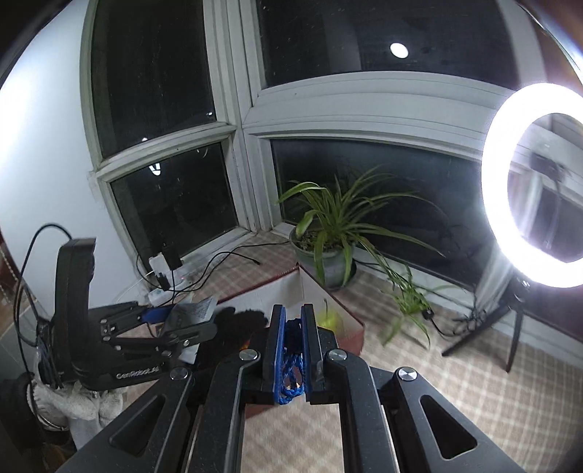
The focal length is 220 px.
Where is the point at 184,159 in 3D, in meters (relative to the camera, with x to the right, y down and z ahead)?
(-0.299, -0.264, 0.547)

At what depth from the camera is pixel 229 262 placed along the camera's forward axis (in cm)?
62.9

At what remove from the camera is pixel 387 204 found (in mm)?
485

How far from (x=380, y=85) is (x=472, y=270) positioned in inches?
17.07

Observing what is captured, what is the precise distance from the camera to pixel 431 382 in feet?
0.904

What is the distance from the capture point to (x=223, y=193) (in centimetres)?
69.0

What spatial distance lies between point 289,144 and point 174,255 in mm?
444

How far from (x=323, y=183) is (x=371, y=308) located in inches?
13.90

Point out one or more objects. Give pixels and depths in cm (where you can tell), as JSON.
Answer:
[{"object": "orange earplugs", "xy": [291, 360], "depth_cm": 10.7}, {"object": "box", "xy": [350, 320]}, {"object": "packet", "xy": [193, 313]}]

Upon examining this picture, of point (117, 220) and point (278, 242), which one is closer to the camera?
point (117, 220)

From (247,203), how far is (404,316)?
0.573 metres

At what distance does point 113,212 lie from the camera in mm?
422

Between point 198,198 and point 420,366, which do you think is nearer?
point 420,366

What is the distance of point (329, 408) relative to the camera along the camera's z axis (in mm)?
277

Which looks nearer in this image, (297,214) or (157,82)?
(157,82)

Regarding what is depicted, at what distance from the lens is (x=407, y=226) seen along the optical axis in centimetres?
47.4

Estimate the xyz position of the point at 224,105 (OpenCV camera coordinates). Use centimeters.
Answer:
(-19.3, -43.4, 53.6)

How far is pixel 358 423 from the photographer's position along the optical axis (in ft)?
0.139
